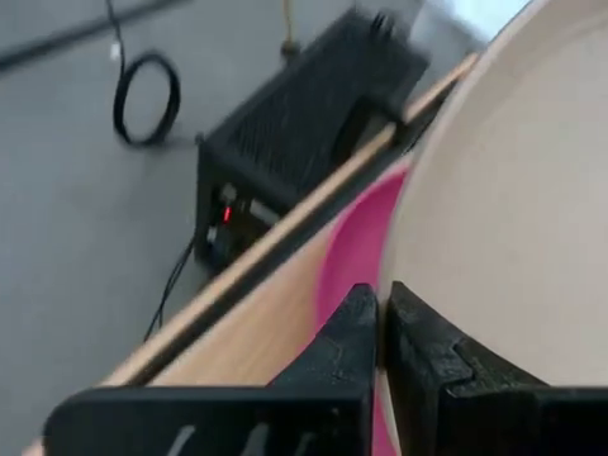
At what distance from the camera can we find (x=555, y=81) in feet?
0.375

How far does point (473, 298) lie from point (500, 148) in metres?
0.045

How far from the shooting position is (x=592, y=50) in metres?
0.115

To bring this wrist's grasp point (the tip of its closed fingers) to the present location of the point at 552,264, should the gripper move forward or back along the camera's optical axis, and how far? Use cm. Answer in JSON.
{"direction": "forward", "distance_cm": 2.2}

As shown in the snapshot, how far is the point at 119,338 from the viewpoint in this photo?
1016mm

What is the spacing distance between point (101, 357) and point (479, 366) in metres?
1.092

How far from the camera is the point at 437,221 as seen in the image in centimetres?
11.3

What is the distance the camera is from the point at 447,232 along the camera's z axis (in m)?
0.115

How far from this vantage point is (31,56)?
1.286 m

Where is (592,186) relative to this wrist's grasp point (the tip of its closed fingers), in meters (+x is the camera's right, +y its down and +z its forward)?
(0.075, -0.034, 0.019)

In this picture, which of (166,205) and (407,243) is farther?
(166,205)

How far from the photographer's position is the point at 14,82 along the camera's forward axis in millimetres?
1238

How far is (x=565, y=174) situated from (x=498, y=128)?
31 millimetres

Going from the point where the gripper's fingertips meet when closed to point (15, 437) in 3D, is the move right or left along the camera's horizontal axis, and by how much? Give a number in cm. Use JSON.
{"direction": "left", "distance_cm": 61.4}

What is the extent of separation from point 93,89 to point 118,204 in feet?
1.313

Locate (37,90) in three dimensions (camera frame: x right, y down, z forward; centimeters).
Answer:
(-76.4, -39.6, 124.5)

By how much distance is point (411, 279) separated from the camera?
0.366ft

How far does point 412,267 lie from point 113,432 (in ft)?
0.289

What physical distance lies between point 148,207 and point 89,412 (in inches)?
47.63

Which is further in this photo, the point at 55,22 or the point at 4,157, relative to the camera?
the point at 55,22

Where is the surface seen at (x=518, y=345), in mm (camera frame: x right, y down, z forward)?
(71, 39, 129)

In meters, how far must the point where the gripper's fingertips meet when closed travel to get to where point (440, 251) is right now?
0.024

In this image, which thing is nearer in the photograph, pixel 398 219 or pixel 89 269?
pixel 398 219

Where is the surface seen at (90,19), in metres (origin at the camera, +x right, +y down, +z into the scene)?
(-0.692, -0.679, 1.396)

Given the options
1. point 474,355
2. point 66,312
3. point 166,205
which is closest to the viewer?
point 474,355

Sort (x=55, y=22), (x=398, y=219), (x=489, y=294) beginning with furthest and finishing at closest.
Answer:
(x=55, y=22) > (x=489, y=294) > (x=398, y=219)

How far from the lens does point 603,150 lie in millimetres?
124
